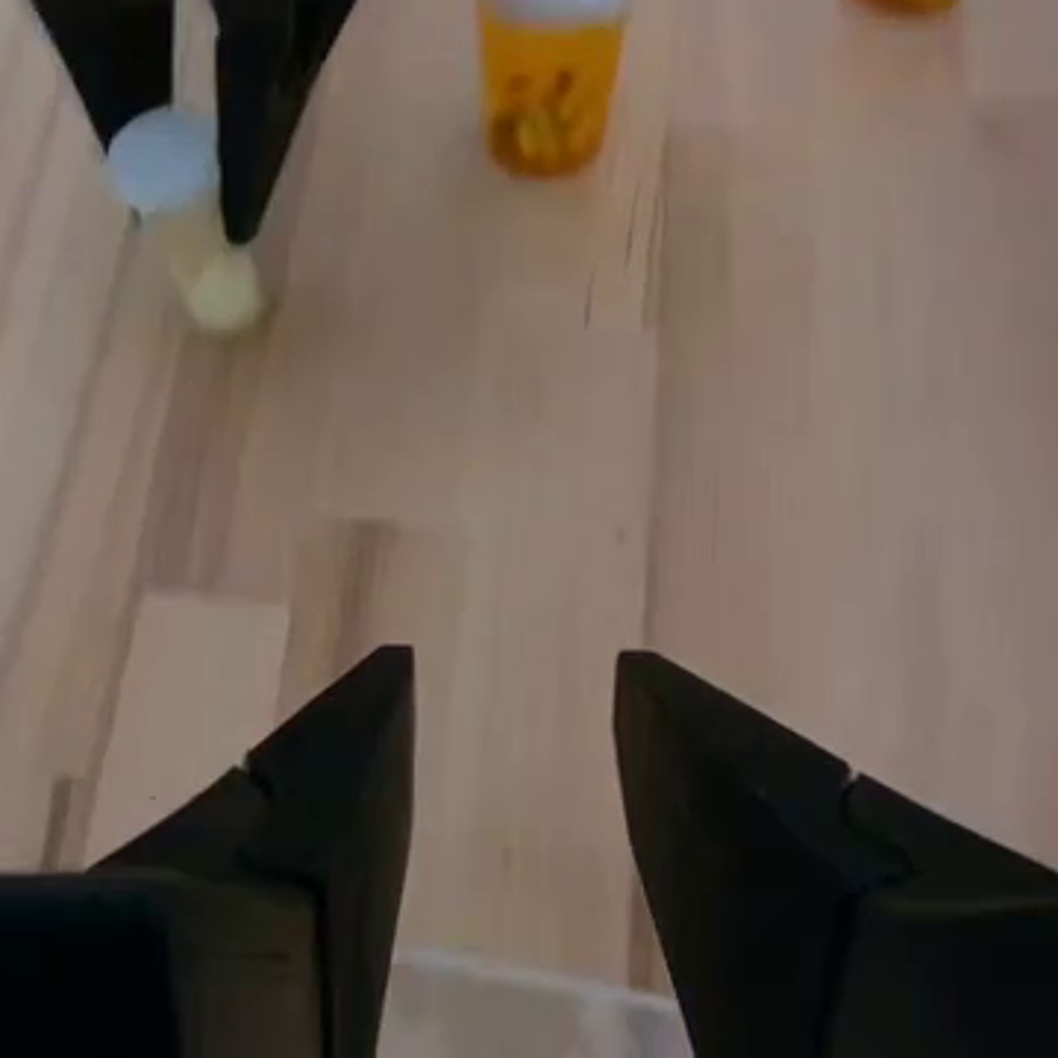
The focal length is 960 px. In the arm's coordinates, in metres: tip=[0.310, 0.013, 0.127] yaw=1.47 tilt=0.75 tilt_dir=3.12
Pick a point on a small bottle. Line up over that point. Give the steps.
Small bottle: at (160, 160)
Spot straight below the gripper: (528, 830)
Error right in the picture ~ -0.083 m
Error up in the picture ~ 0.148 m
Picture right, in the arm's axes = (cos(yaw), sin(yaw)) = (cos(1.47), sin(1.47)) = (0.101, 0.995)
Picture up, in the arm's axes = (-sin(yaw), cos(yaw)) = (-0.995, 0.101)
Move = error right * picture right + error up * picture up = -0.083 * (0.101, 0.995) + 0.148 * (-0.995, 0.101) = (-0.156, -0.068) m
Target = tip + move = (0.310, 0.013) + (-0.156, -0.068) = (0.154, -0.055) m
Distance to move = sqrt((-0.156)**2 + (-0.068)**2) = 0.170 m
Already lined up (within 0.02 m)? 0.170 >= 0.02, so no
